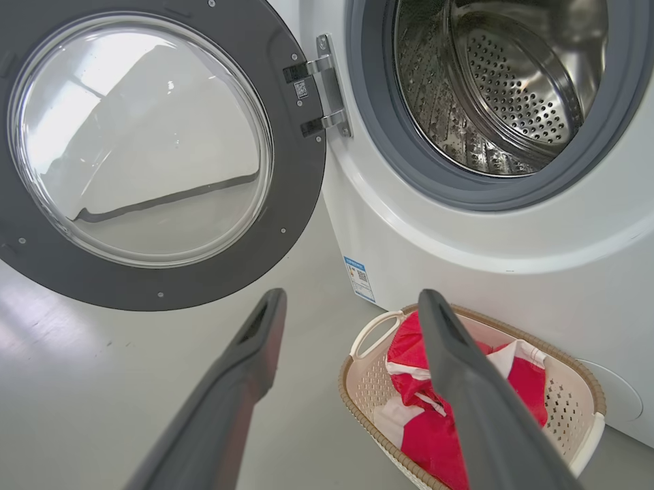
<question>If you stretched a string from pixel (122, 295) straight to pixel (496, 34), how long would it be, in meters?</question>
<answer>0.756</answer>
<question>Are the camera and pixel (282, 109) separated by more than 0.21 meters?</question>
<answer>Yes.</answer>
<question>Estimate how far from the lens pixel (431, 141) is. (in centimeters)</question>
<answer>50.9</answer>
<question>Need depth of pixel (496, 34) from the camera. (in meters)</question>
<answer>0.584</answer>
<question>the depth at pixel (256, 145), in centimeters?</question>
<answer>45.8</answer>
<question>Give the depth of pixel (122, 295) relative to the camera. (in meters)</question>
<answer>0.486</answer>
